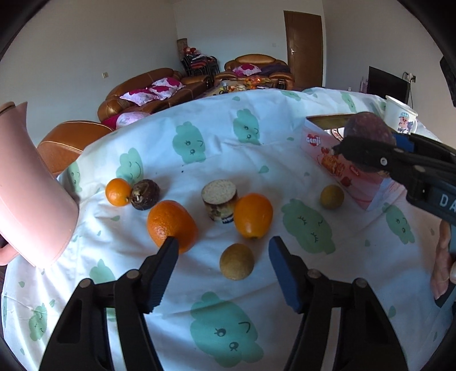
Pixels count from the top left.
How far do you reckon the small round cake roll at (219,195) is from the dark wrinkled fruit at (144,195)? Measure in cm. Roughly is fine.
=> 9
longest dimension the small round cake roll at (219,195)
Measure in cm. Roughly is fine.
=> 4
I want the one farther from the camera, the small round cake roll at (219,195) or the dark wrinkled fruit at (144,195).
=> dark wrinkled fruit
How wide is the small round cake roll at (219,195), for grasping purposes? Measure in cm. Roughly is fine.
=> 3
